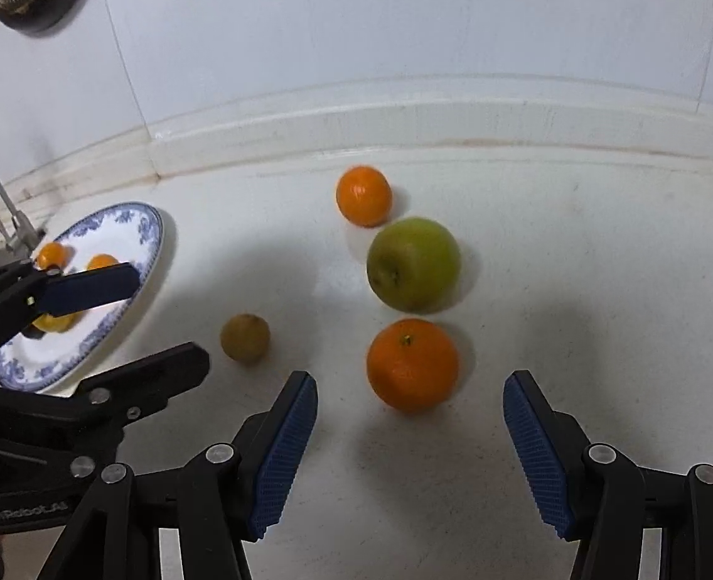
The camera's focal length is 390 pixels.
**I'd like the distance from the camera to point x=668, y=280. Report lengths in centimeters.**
18.5 cm

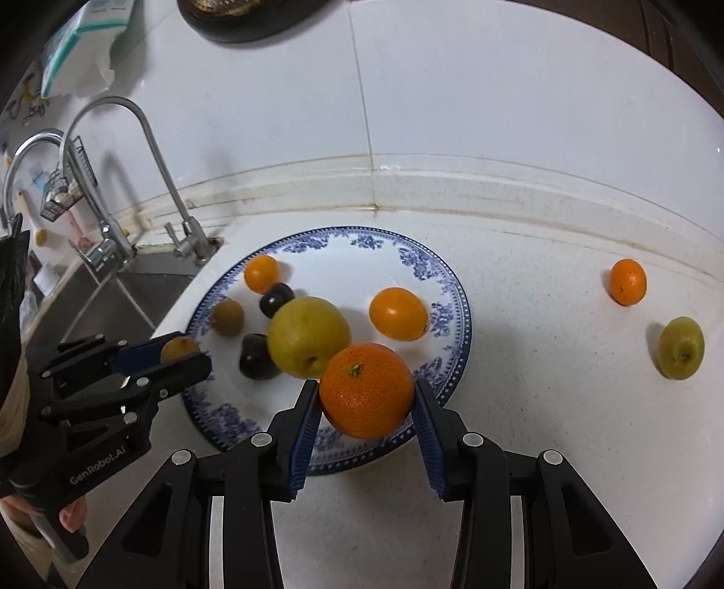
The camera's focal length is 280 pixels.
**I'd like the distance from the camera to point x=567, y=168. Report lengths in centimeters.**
21.0 cm

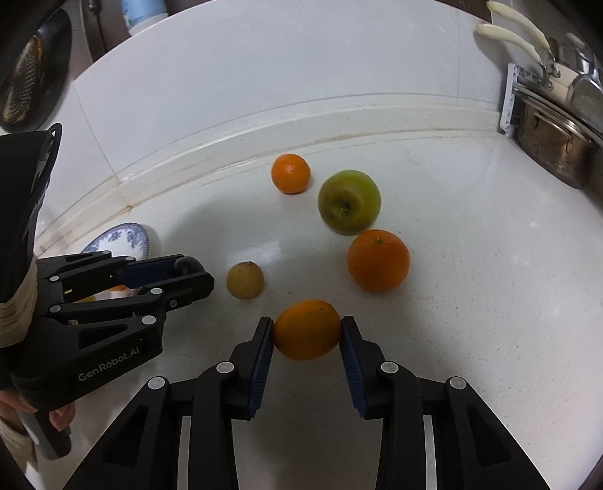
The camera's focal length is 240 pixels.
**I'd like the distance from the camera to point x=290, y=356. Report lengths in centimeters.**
10.6 cm

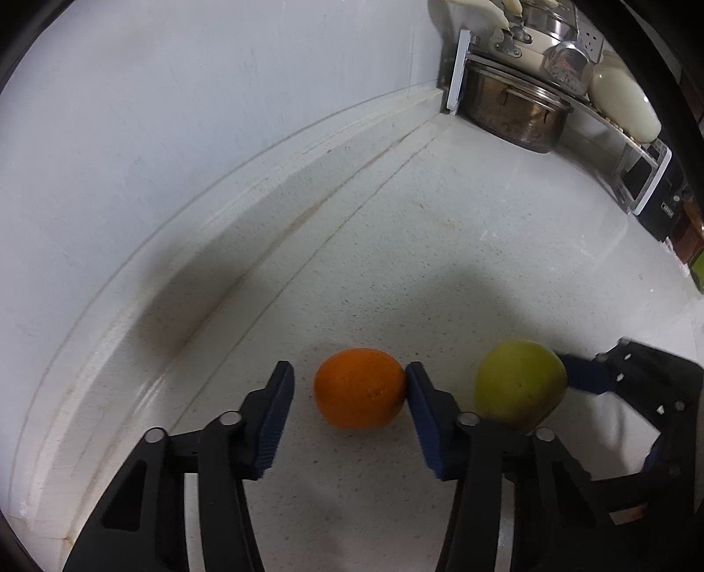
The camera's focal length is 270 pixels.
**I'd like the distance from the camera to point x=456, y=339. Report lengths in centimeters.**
12.8 cm

